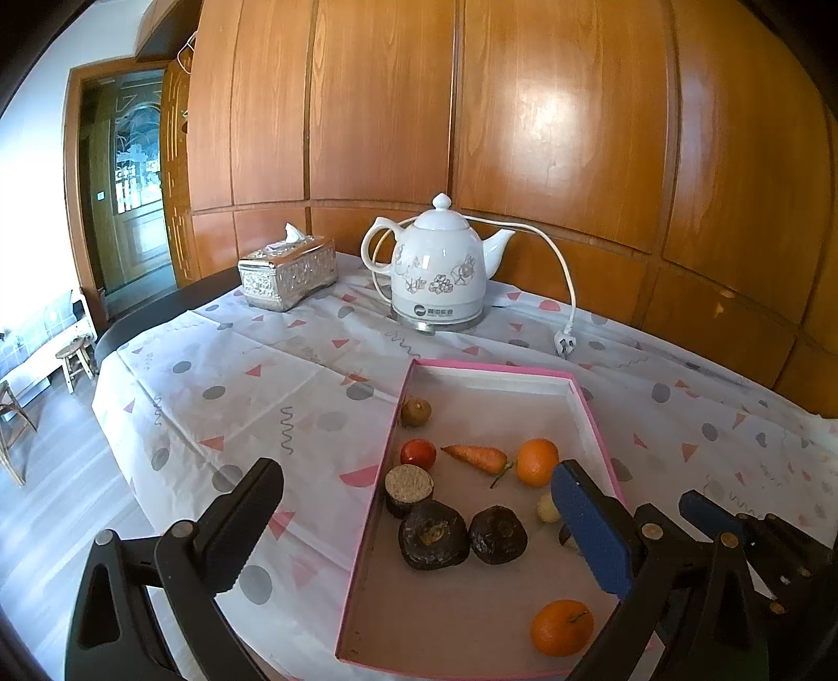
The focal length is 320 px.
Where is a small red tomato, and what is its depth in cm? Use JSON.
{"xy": [417, 452], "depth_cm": 24.2}
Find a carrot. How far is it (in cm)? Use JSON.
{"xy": [490, 459], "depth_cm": 24.5}
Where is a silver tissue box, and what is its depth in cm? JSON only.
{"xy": [286, 270], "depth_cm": 49.8}
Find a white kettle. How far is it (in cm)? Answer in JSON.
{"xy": [440, 268], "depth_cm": 42.0}
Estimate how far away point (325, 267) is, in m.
0.58
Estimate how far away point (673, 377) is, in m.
0.38
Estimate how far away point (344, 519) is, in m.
0.21
